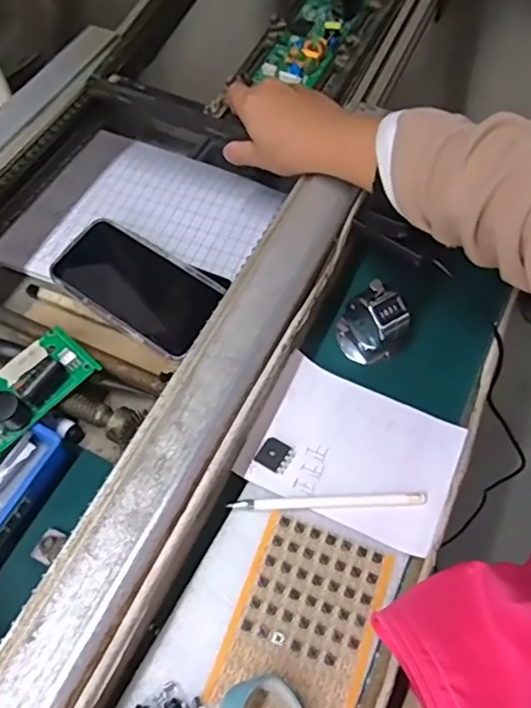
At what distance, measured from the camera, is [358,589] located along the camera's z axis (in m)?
0.352

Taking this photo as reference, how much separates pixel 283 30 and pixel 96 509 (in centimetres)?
49.9

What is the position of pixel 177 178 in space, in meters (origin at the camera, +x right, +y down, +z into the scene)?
(-0.096, -0.189, 0.625)

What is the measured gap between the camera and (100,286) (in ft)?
3.011

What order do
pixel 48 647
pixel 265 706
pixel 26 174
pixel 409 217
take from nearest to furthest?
pixel 48 647 < pixel 265 706 < pixel 409 217 < pixel 26 174

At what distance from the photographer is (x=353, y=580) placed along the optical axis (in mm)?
355

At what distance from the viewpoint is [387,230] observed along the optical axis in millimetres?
423

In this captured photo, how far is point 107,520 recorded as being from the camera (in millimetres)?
317

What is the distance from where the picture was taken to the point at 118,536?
31.3cm

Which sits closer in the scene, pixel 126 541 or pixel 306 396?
pixel 126 541

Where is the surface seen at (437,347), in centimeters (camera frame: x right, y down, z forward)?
(13.6, -0.4, 44.5)

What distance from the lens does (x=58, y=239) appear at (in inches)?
22.61

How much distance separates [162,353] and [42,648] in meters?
0.255

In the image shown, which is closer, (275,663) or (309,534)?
(275,663)

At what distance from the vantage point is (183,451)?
1.115 ft

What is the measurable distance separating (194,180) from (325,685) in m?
0.503

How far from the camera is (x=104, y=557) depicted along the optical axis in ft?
1.005

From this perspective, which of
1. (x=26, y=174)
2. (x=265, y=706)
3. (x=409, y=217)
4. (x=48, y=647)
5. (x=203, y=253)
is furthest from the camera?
(x=203, y=253)

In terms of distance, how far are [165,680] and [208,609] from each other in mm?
47

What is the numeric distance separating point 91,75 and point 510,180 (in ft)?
1.321

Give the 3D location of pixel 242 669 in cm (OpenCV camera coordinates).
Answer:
(-1.4, 19.2, 32.7)

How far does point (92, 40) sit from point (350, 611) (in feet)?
1.867

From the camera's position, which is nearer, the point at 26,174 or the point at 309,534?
the point at 309,534
